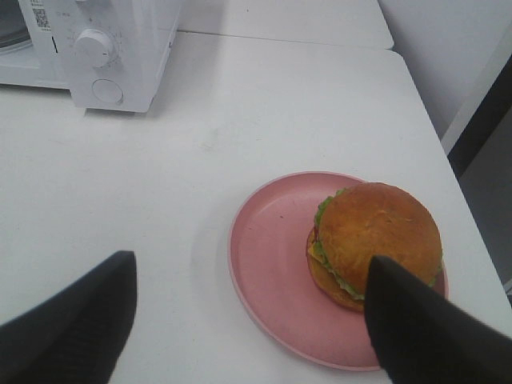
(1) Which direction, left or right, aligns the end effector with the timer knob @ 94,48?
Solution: left
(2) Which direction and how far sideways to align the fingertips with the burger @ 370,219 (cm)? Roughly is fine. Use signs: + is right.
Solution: 9
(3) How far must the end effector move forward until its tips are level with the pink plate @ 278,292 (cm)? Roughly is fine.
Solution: 20
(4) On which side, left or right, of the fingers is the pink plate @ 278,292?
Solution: right
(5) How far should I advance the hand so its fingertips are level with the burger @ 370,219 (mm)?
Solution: 182
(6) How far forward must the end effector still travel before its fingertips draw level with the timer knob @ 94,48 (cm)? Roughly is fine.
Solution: 35
